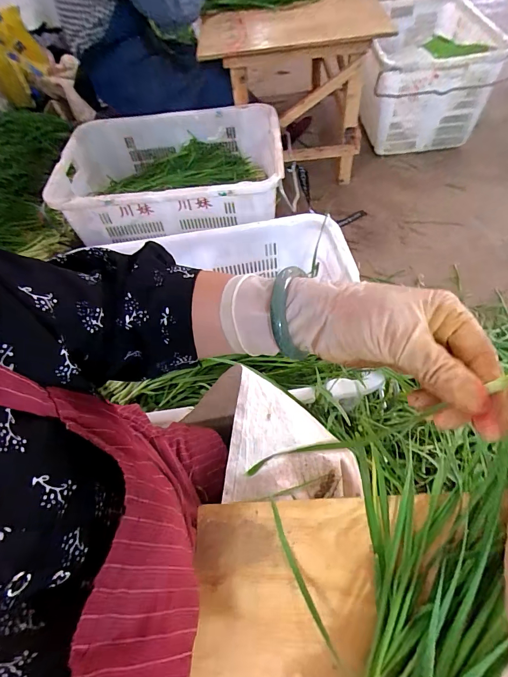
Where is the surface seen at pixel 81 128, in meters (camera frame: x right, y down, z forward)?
(-0.574, -0.697, 1.186)

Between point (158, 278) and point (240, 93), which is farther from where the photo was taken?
point (240, 93)

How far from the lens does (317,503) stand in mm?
376

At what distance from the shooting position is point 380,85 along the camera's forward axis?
138.3 centimetres

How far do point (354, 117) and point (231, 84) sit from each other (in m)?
0.502

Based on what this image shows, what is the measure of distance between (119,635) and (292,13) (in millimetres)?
1643

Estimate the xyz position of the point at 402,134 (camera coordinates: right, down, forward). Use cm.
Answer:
(65.3, -90.0, 157.1)

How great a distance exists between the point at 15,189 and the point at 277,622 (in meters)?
1.552

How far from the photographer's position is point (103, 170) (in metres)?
1.285

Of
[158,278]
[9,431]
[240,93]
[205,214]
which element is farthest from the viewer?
[240,93]

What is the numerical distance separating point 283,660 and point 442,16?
2536 mm

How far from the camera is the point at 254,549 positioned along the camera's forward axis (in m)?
0.359

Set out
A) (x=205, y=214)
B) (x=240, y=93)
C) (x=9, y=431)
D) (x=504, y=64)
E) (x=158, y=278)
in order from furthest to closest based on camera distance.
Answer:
(x=504, y=64), (x=240, y=93), (x=205, y=214), (x=158, y=278), (x=9, y=431)

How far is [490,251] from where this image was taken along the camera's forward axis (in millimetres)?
1255

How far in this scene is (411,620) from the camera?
302mm

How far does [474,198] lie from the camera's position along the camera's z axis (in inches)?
53.86

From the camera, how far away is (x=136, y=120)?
1.200 metres

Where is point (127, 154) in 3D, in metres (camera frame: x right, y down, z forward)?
(-0.457, -0.667, 1.291)

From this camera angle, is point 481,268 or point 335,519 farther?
point 481,268

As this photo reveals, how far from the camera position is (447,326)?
0.201 m

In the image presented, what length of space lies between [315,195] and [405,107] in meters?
0.519

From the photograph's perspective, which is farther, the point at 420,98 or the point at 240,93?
the point at 420,98

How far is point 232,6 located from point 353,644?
170.9 centimetres
